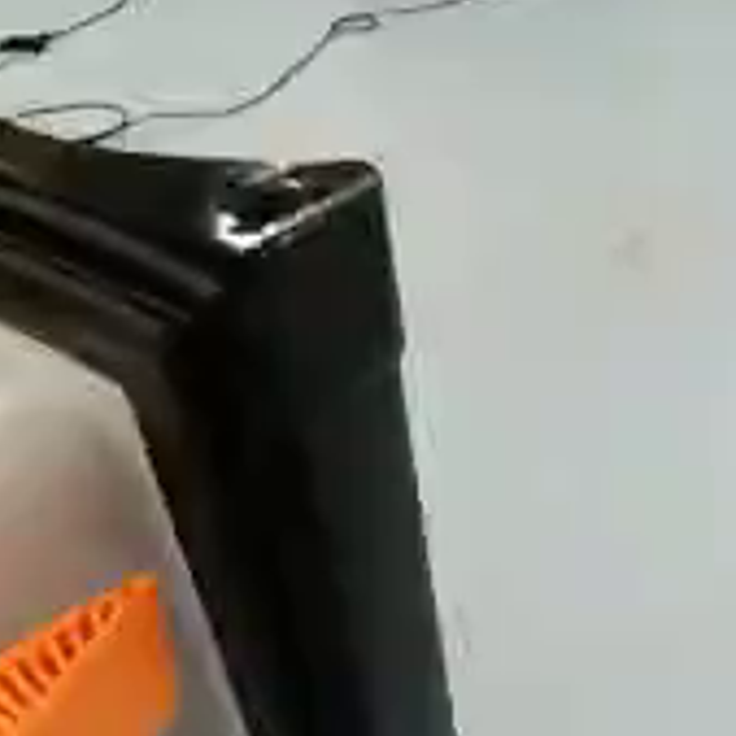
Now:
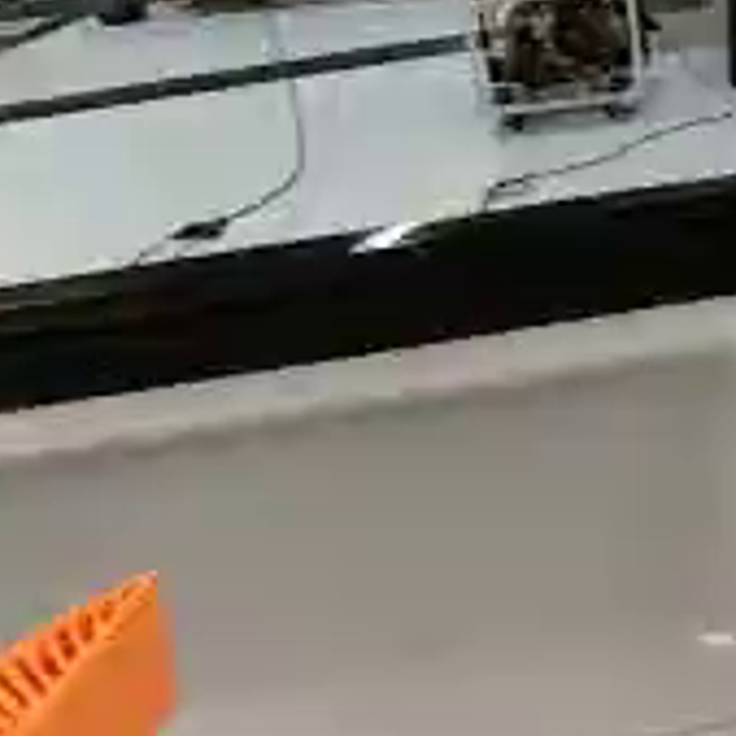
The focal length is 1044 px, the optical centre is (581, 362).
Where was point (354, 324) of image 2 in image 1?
moved
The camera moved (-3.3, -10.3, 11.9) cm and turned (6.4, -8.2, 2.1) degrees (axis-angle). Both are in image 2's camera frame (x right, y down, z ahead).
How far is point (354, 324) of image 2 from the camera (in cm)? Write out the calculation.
Match in image 1: it moved, so can't triangulate
Estimated depth ~ 29.0 cm
